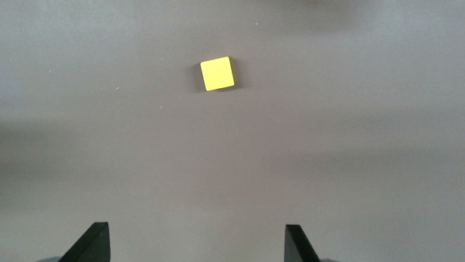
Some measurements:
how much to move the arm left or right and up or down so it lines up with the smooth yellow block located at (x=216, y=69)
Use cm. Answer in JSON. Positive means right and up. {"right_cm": 0.9, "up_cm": 10.9}
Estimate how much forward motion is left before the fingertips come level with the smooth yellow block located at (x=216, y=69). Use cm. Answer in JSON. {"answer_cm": 35.4}
